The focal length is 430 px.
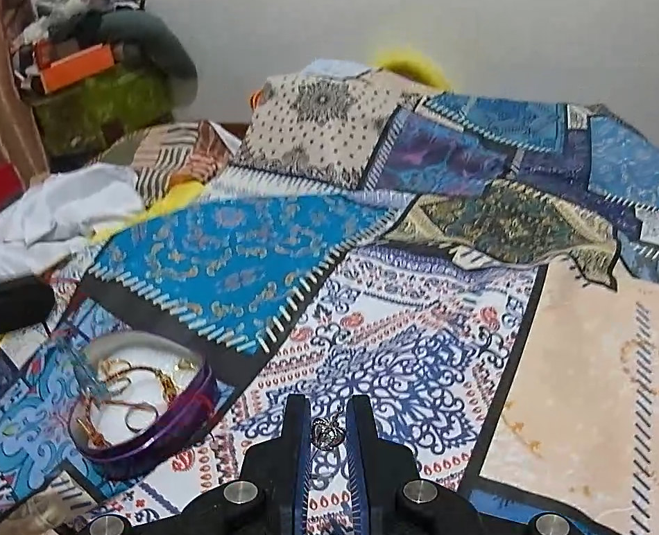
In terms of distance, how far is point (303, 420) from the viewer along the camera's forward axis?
10.3 centimetres

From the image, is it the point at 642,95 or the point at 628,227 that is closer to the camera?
the point at 628,227

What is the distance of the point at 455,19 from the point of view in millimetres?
1200

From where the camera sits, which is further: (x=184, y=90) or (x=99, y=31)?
(x=184, y=90)

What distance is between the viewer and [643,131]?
1148 mm

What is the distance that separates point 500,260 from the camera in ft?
1.167

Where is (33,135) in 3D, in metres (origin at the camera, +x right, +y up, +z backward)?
(-1.256, 0.599, -1.462)

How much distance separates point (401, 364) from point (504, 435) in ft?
0.231

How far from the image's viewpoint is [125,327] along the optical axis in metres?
0.320

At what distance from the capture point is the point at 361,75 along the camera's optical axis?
2.404ft

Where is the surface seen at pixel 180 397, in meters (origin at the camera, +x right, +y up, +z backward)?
(-0.087, -0.075, -0.231)

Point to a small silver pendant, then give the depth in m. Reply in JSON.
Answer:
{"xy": [330, 433], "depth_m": 0.203}

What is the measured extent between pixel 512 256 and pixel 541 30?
1.182 m

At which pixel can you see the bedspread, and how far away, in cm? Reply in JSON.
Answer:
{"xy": [597, 345], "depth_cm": 25.9}

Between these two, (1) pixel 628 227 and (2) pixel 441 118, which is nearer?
(1) pixel 628 227

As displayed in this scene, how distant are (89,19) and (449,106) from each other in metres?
1.390

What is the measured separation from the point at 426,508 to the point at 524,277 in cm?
25.2

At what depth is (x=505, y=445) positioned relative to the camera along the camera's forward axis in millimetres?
192

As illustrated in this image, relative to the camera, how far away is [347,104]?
64.1 centimetres

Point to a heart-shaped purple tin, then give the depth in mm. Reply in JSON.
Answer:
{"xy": [167, 435], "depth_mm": 225}
